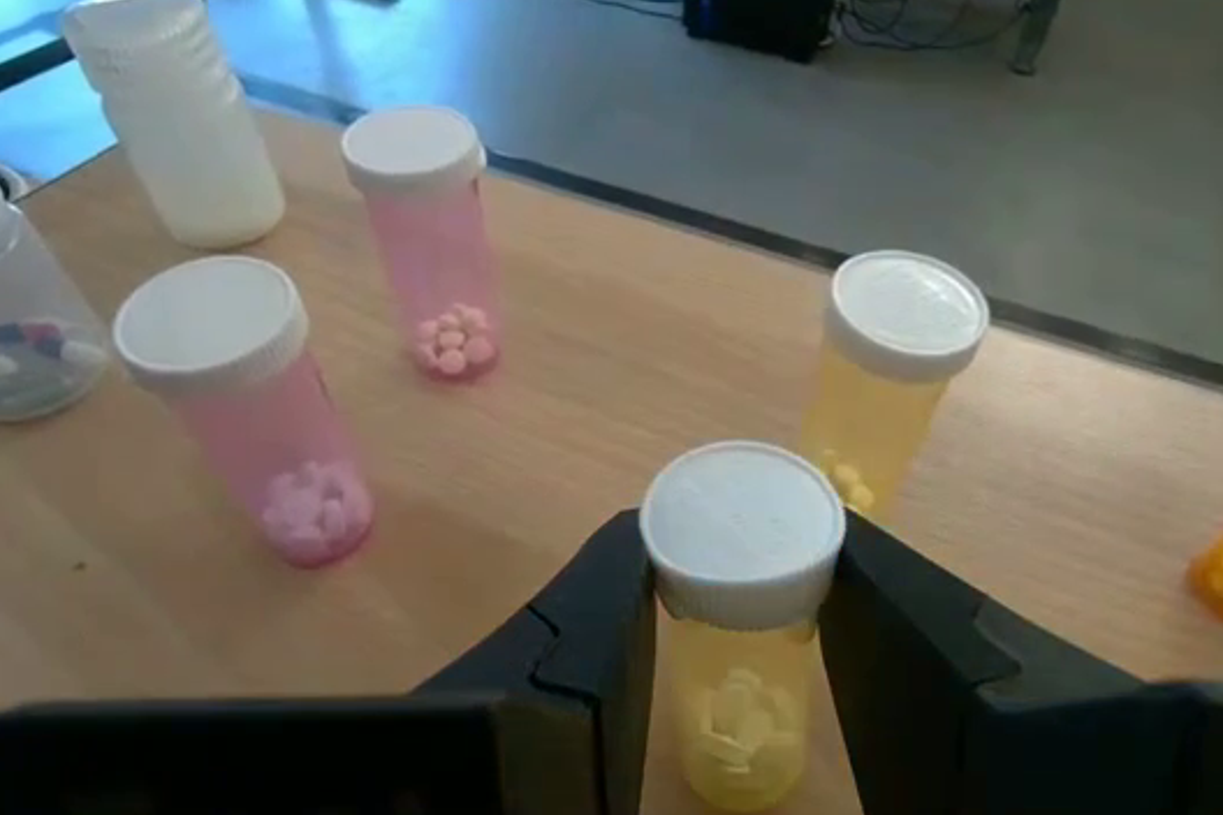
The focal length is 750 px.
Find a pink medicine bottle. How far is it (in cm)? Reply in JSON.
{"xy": [413, 151], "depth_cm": 14.6}
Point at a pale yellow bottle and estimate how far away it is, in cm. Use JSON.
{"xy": [742, 510], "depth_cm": 9.3}
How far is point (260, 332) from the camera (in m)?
0.11
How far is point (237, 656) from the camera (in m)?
0.14
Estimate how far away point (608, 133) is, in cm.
214.0
